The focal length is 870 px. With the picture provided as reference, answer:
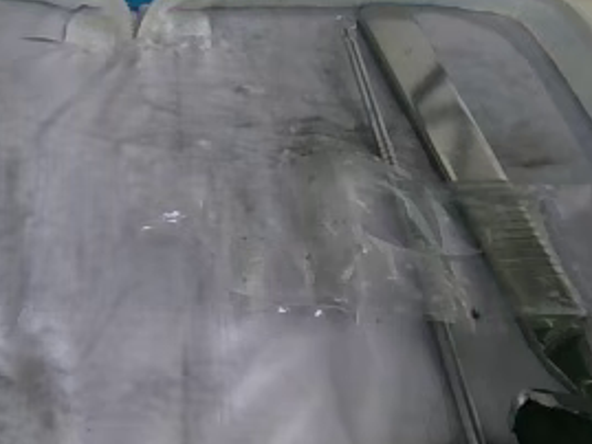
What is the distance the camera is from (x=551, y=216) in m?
0.151

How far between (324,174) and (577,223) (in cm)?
4.1

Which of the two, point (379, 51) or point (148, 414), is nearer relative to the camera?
point (148, 414)

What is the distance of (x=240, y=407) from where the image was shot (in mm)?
111

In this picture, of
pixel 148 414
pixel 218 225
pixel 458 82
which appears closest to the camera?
pixel 148 414

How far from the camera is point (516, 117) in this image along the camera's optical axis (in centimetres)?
17.5

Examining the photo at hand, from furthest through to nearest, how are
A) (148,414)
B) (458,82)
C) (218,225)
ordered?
(458,82)
(218,225)
(148,414)

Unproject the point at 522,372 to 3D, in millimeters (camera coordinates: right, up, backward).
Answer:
(30, -20, -121)

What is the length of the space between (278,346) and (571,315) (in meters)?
0.044

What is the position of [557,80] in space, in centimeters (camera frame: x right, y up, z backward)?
(5.1, 2.7, -18.9)

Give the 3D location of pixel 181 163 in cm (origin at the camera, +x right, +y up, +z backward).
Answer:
(-2.0, 1.0, -14.9)

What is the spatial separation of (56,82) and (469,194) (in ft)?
0.257

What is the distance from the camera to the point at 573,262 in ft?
0.470

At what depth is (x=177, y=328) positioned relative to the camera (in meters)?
0.120

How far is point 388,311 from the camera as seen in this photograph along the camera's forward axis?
127mm

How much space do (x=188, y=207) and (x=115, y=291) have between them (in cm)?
2.2

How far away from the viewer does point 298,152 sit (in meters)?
0.155

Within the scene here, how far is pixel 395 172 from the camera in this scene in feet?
0.502

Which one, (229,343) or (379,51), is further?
(379,51)

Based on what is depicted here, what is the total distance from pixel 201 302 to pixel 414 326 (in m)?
0.030

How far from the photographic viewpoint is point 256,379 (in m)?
0.115
